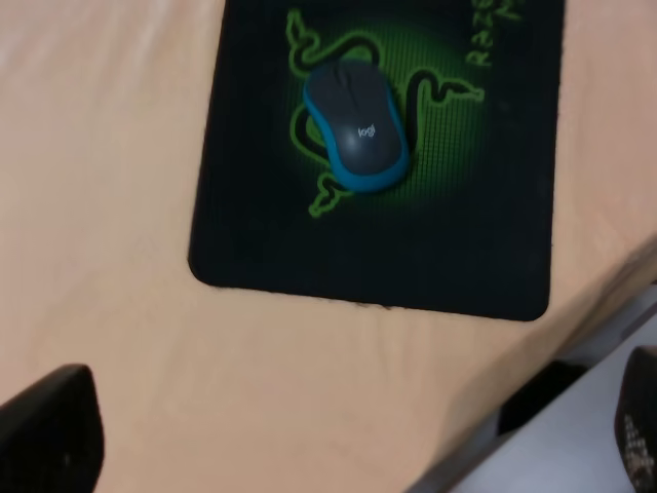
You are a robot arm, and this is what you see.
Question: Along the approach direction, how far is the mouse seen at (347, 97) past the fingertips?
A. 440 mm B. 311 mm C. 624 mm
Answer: B

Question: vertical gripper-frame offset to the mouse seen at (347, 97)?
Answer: Up by 8 mm.

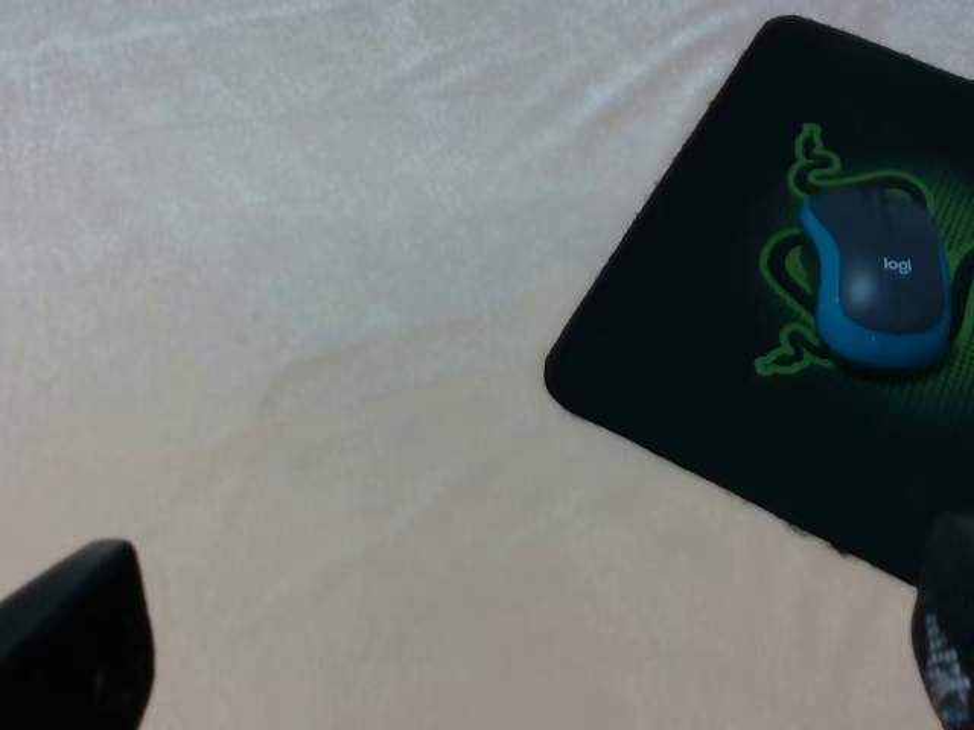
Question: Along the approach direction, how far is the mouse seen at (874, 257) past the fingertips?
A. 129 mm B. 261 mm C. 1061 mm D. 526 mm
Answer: B

